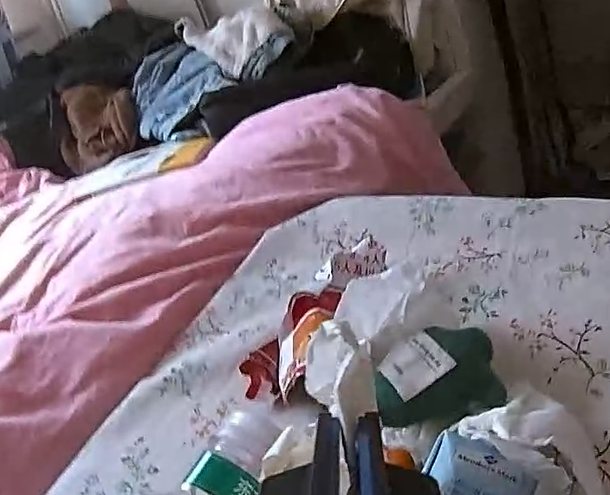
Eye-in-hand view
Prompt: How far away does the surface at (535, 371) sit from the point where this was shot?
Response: 27.4 cm

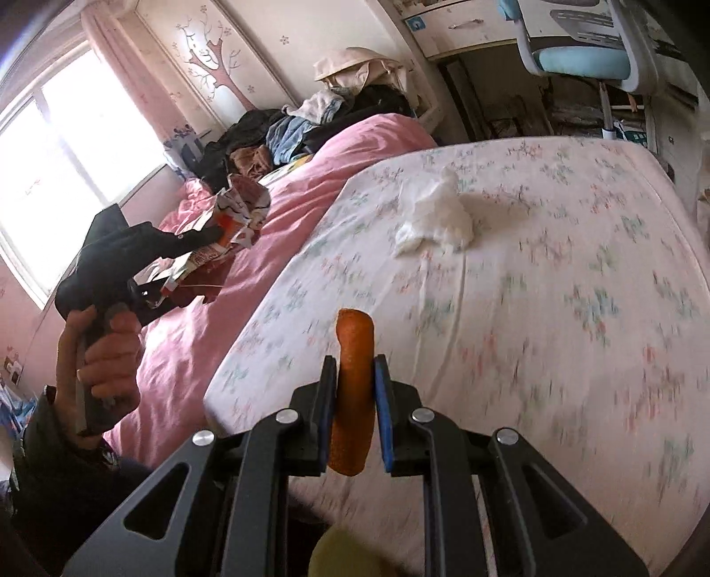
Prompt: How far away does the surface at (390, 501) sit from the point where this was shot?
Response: 12.7 cm

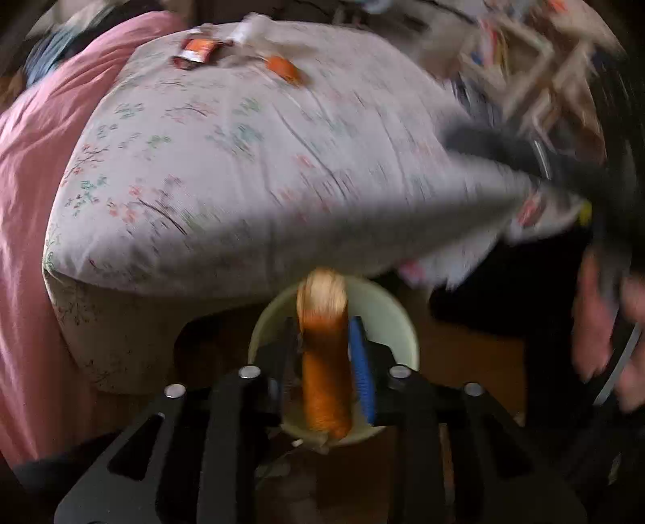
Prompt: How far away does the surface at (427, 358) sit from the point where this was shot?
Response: 45.2 cm

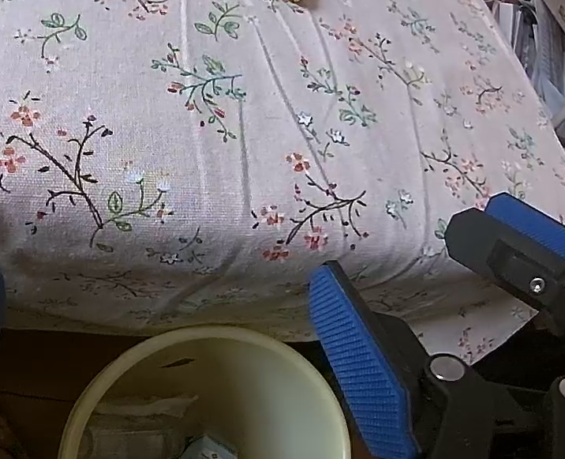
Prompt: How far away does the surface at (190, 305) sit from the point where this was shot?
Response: 25.4 cm

